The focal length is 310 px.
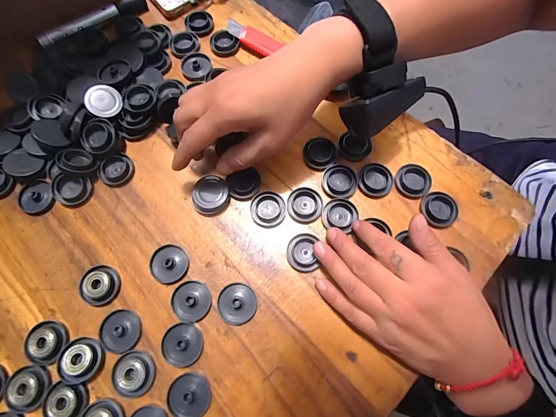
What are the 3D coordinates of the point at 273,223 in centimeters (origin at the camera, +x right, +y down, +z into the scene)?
(-0.4, 1.4, 28.0)

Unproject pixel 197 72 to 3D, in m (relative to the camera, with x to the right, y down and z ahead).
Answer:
(-0.089, -0.150, 0.337)

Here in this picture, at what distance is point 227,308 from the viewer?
0.257 meters

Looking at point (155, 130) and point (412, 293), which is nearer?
point (412, 293)

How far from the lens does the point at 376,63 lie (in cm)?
22.3

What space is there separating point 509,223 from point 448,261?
0.098 m

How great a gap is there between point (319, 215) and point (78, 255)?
0.723 ft

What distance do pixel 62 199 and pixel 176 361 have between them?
180 mm

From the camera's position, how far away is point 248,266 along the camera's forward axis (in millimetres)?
271

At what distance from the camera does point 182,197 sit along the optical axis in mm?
292

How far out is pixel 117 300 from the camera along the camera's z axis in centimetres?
26.2

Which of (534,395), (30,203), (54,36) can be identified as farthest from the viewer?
(54,36)

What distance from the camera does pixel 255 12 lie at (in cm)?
36.6

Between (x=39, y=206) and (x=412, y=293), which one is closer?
(x=412, y=293)

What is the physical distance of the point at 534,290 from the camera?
1.017ft

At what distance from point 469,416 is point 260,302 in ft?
0.564

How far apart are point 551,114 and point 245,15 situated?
0.989 m

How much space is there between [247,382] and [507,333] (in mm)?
280

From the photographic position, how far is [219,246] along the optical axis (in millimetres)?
277

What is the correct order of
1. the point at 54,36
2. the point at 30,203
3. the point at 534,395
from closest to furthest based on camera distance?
the point at 534,395
the point at 30,203
the point at 54,36

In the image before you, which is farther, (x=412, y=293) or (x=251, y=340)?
(x=251, y=340)

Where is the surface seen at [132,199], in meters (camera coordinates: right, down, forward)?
(-0.139, -0.009, 0.292)

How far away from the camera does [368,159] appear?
0.301 metres
